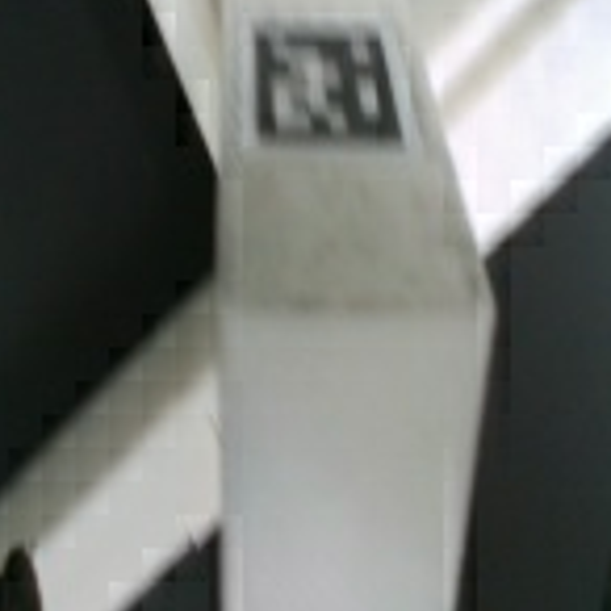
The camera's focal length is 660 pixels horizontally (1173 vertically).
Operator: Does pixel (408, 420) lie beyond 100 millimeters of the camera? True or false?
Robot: False
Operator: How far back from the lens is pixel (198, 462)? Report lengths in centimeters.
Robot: Roughly 16.6 centimeters.
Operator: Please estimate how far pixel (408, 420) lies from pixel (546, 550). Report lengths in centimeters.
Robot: About 16.0 centimeters.
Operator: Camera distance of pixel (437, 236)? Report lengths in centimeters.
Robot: Its depth is about 8.2 centimeters.
